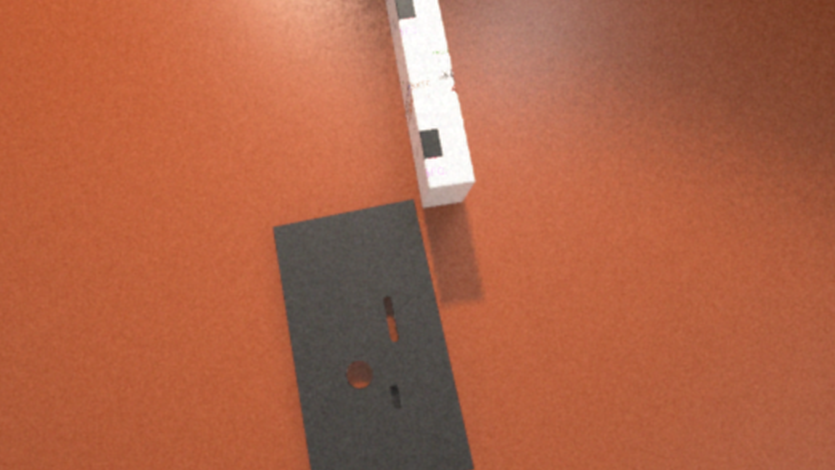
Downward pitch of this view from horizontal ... 80 degrees
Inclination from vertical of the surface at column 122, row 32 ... 90 degrees
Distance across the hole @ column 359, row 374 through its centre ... 0.6in
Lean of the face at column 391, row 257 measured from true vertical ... 90 degrees
